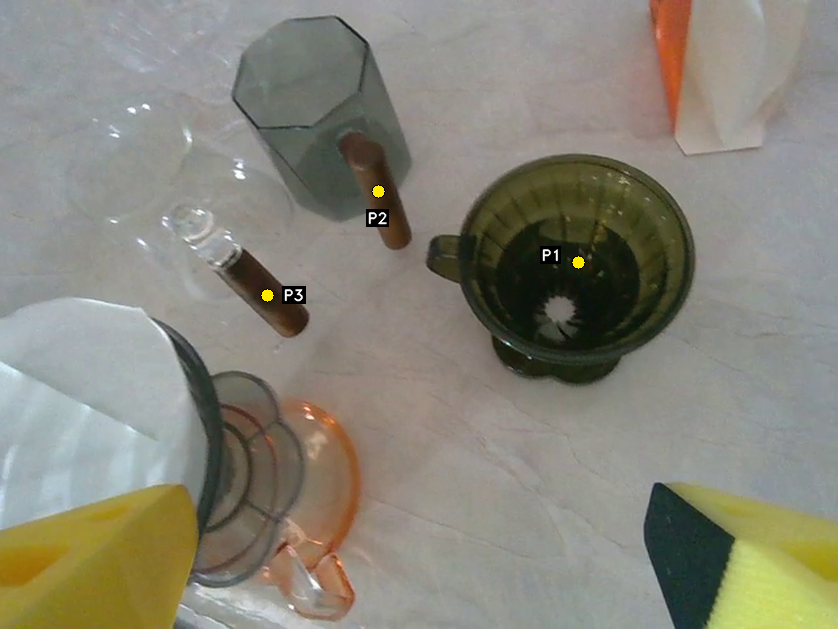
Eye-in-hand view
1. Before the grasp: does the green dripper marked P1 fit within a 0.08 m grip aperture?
No.
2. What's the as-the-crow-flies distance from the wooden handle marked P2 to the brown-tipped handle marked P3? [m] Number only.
0.083
